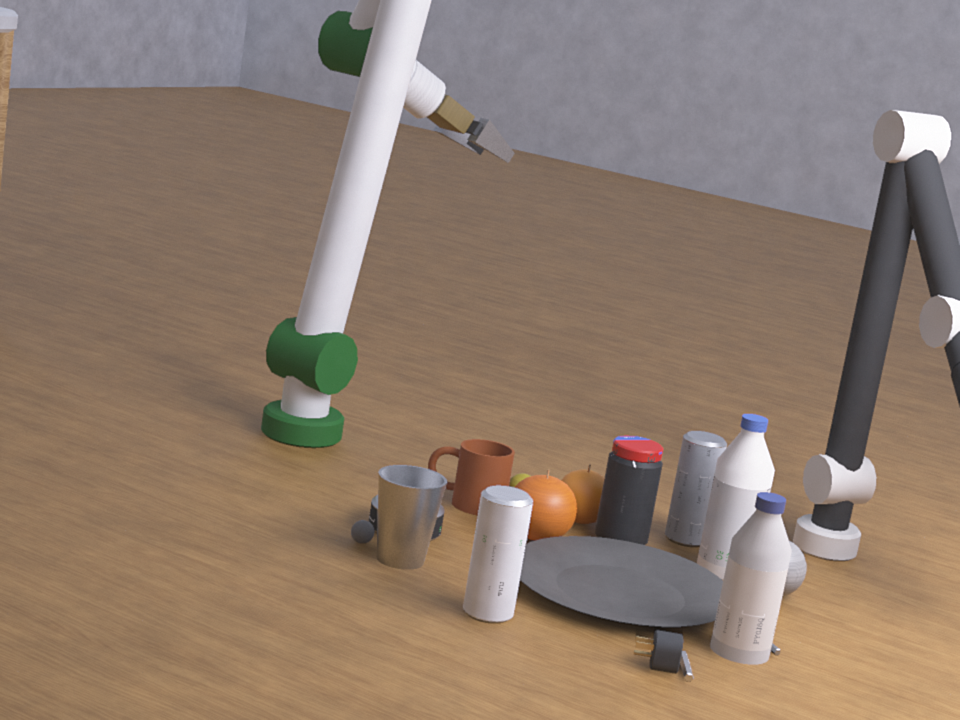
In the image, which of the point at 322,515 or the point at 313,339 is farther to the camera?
the point at 313,339

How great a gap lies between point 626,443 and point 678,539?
0.481 feet

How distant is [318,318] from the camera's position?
2.213 metres

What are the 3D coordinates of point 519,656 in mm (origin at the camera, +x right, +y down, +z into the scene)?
(39, 292, 1697)

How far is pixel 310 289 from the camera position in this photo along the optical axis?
2219 millimetres

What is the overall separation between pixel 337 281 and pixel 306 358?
0.106m

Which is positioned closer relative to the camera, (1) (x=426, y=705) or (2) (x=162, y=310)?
(1) (x=426, y=705)

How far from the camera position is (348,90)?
5809 mm

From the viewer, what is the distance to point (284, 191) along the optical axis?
13.415 feet

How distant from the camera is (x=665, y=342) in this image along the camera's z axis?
3.153 meters

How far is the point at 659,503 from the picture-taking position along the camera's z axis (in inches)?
87.94

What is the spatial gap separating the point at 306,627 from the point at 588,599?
336 millimetres

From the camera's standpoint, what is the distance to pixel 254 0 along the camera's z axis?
594.6cm

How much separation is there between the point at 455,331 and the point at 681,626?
121.9cm

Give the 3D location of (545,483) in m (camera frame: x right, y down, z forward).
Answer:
(0.076, 0.144, 2.003)

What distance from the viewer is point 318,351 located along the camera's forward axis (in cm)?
219.4

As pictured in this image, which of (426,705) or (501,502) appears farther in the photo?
(501,502)

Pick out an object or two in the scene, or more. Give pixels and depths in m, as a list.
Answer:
- plug (662, 650): 1.700 m
- cup (407, 514): 1.849 m
